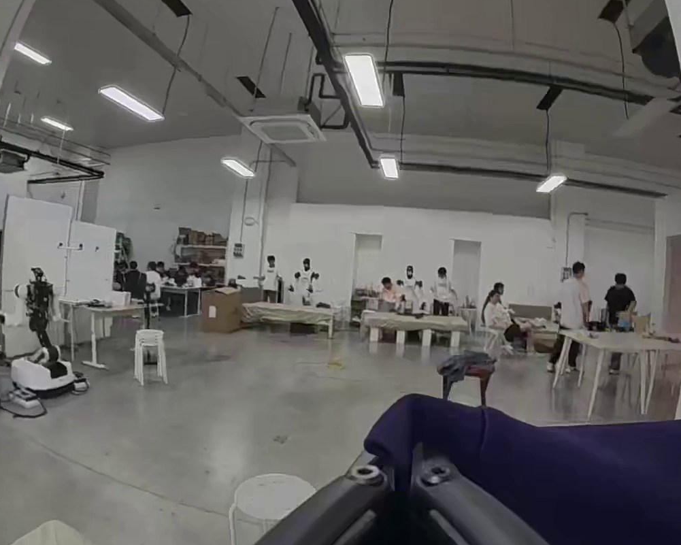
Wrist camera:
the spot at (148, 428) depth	278.5 centimeters
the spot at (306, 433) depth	303.1 centimeters
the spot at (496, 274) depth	732.9 centimeters
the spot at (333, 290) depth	797.9 centimeters
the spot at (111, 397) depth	330.6 centimeters
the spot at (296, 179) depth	860.7 centimeters
